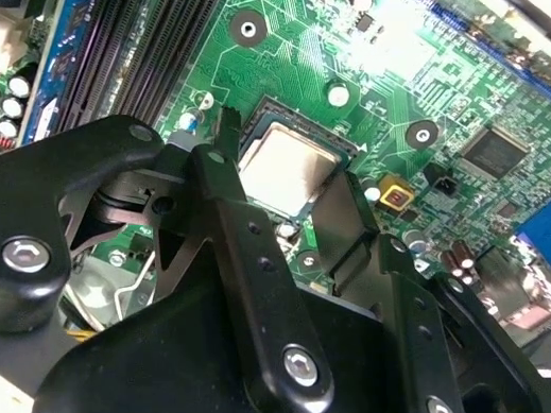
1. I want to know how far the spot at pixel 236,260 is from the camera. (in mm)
80
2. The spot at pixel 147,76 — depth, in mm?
138
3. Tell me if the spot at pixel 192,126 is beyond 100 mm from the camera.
yes
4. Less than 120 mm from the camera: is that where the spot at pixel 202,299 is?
yes
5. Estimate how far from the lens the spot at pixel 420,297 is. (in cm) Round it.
10
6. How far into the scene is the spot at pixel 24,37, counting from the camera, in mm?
126
